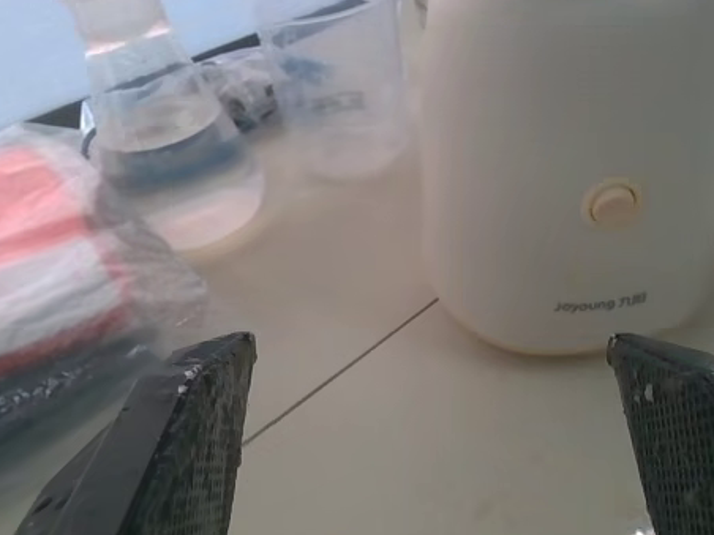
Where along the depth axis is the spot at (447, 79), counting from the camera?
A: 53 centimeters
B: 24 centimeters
B

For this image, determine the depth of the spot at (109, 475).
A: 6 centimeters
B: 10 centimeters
A

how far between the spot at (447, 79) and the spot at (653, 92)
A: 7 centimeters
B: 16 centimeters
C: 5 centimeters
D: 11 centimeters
A

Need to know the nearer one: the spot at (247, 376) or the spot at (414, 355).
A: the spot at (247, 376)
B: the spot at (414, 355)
A

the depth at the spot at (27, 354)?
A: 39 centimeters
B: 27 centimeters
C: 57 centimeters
B

